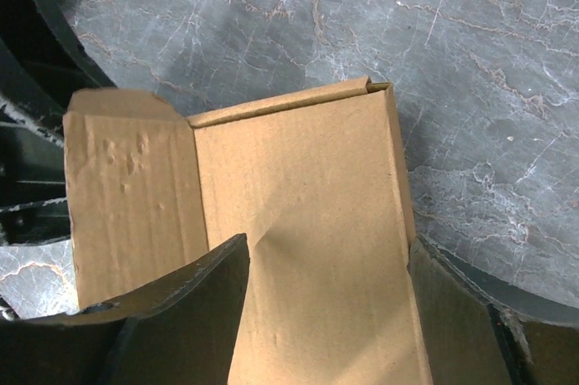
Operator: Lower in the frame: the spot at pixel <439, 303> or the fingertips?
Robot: In the frame, the spot at pixel <439, 303> appears lower than the fingertips.
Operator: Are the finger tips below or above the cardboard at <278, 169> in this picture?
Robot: The finger tips appear below the cardboard at <278, 169> in the picture.
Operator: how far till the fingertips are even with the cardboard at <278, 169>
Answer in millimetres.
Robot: 28 millimetres ahead.
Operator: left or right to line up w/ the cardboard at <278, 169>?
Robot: Left, as far as I can tell.
